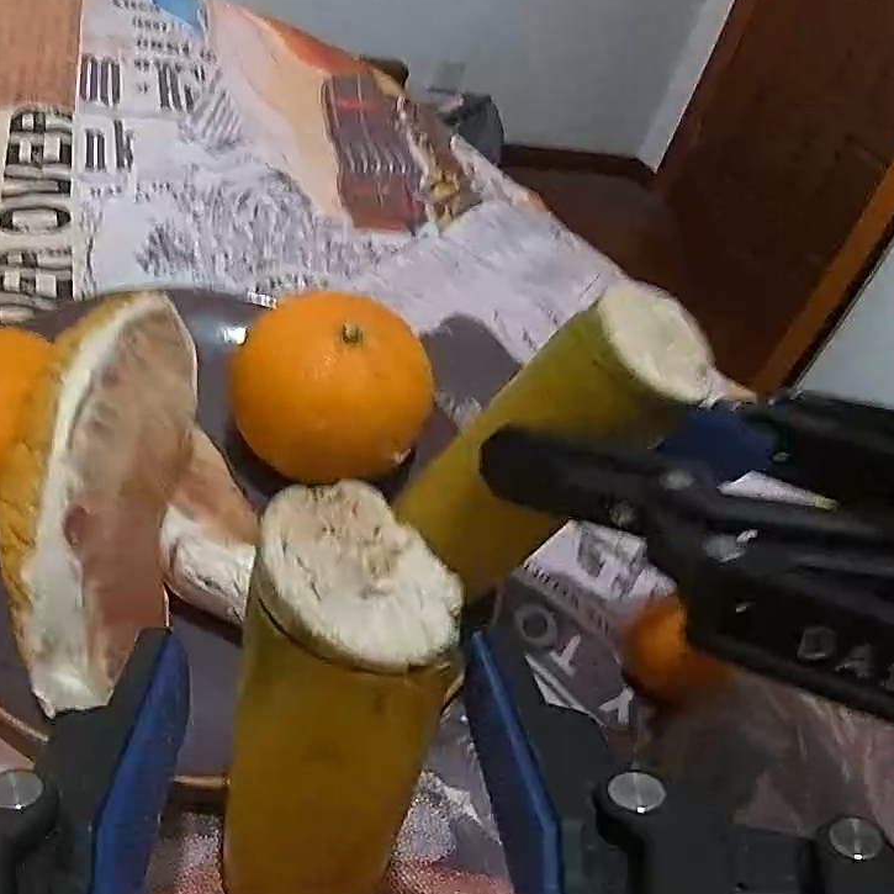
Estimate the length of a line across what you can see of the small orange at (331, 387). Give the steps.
True size ≈ 6.4 cm
Edge pixels: (231, 387), (432, 387)
Size in the image = 432 − 231 = 201 px
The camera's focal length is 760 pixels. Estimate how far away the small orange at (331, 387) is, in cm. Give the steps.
Depth = focal length × true size / size in the image = 760 × 6.4 / 201 = 24.2 cm
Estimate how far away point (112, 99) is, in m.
0.464
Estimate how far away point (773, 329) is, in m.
1.841
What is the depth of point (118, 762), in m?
0.085
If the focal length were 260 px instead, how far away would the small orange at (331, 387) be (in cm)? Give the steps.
Depth = focal length × true size / size in the image = 260 × 6.4 / 201 = 8.3 cm
